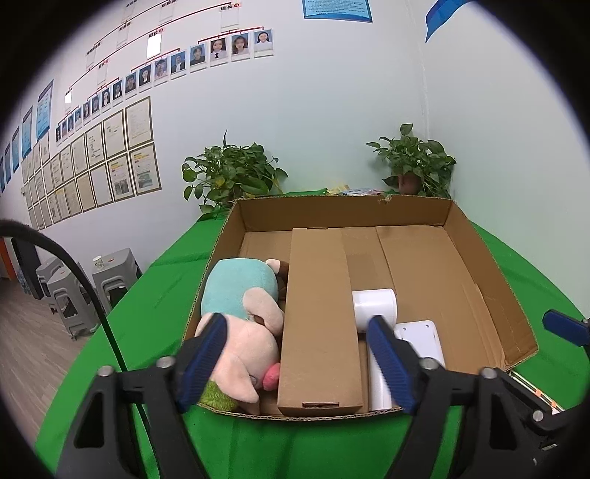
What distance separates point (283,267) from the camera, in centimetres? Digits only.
29.7
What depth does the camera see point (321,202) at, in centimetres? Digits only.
41.2
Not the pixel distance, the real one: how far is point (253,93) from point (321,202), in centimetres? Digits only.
105.5
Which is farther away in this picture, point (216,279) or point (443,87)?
point (443,87)
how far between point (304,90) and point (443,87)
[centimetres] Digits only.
75.0
